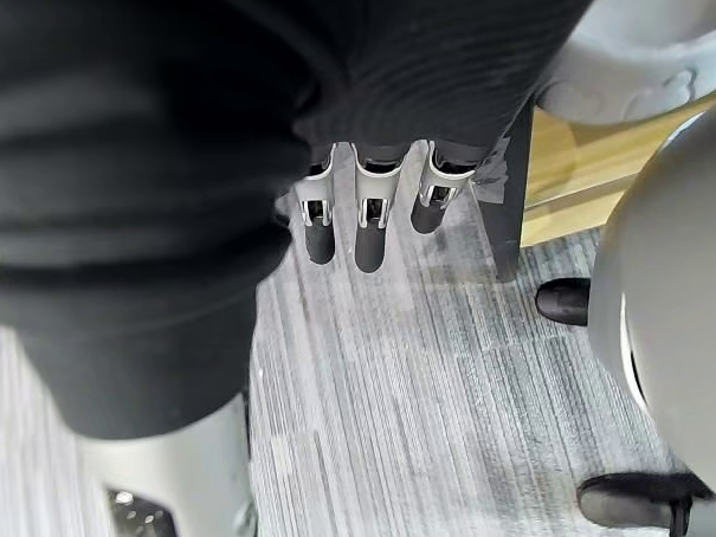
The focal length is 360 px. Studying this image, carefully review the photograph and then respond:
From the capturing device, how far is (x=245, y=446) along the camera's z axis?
0.220 ft

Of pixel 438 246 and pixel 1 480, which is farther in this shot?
pixel 1 480

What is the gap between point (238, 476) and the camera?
0.06 meters

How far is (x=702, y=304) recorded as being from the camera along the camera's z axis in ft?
0.32

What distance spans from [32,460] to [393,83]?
4.697ft

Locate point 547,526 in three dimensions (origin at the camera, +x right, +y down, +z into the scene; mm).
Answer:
(275, 376, 517)

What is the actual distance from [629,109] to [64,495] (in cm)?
133.4

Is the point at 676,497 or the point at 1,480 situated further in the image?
the point at 1,480

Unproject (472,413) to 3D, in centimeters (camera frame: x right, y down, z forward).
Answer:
(17.9, 22.7, 56.1)

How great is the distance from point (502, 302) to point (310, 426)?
396mm

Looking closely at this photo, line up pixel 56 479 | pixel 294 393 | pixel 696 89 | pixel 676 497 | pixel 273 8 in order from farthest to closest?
pixel 56 479 > pixel 294 393 > pixel 676 497 > pixel 696 89 > pixel 273 8

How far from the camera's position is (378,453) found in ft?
1.96

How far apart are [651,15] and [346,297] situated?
1.811 feet

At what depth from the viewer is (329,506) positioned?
0.61 meters

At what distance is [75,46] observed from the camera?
34 millimetres

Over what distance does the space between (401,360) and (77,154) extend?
595 mm

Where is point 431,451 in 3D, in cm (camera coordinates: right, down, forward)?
(11.7, 29.5, 57.3)

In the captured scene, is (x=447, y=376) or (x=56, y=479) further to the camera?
(x=56, y=479)

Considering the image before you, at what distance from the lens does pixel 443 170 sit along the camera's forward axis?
0.13 m

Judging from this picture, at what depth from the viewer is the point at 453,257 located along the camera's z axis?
1.923 ft

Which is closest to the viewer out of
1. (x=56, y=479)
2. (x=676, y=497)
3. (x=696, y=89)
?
(x=696, y=89)

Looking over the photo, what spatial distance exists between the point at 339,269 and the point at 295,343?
0.541 ft

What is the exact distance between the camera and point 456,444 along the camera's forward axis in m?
0.56
